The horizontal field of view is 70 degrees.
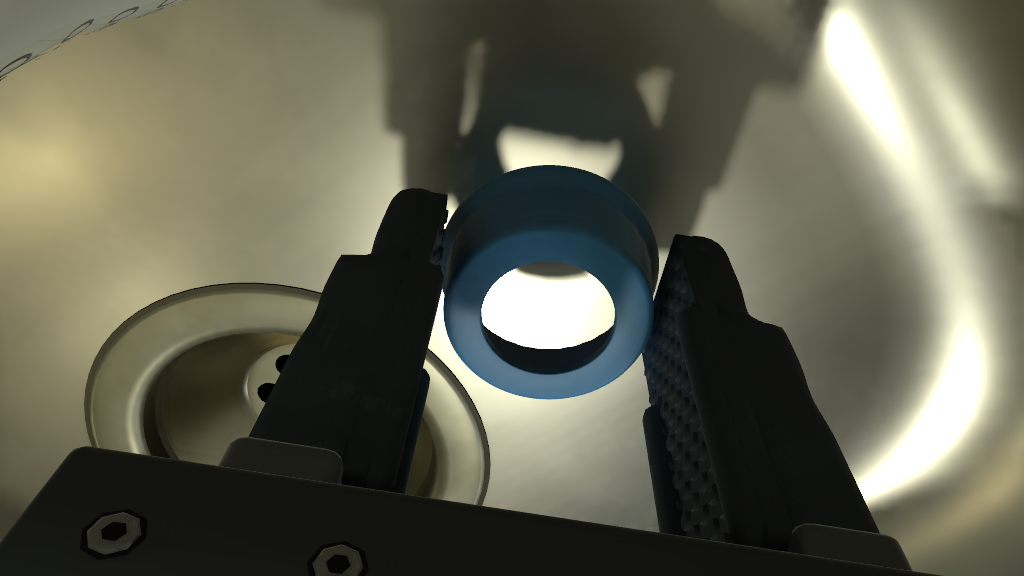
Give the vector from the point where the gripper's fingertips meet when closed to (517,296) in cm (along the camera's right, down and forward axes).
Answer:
(-0.6, 0.5, 2.9)

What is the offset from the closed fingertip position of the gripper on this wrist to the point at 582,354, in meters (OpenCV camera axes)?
(0.007, 0.018, 0.006)

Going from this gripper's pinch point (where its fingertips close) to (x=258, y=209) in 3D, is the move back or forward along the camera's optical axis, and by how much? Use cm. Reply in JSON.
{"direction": "forward", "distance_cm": 2.0}

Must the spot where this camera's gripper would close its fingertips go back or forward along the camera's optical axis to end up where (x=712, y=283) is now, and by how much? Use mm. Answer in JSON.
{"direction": "back", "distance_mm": 23}

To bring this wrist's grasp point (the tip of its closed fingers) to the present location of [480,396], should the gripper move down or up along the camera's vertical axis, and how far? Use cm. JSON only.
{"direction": "down", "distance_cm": 3.3}

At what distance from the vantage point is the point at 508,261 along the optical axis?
0.439ft

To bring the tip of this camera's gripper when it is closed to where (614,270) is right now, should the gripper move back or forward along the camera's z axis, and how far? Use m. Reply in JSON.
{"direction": "back", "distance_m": 0.019}

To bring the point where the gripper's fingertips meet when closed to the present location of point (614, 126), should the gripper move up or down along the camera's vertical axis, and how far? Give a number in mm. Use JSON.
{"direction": "up", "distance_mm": 31}

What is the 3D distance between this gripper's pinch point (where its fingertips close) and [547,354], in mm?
20

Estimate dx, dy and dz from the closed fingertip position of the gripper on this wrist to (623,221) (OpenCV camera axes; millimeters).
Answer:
(14, -10, -11)

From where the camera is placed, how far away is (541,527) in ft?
0.216

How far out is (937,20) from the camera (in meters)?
0.136

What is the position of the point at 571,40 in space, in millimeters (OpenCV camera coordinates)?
(12, -50, 150)

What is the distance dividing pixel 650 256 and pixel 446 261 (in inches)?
1.65

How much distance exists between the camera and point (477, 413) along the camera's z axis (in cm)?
20.2

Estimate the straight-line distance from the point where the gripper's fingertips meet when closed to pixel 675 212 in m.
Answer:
0.036

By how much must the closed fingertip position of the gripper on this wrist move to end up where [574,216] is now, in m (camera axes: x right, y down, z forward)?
(0.004, -0.010, -0.020)

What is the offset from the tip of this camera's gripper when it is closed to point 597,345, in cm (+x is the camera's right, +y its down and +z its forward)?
(1.1, 1.6, 0.6)

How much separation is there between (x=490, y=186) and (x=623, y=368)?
0.146 ft

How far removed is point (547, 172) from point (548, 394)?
4.4 cm
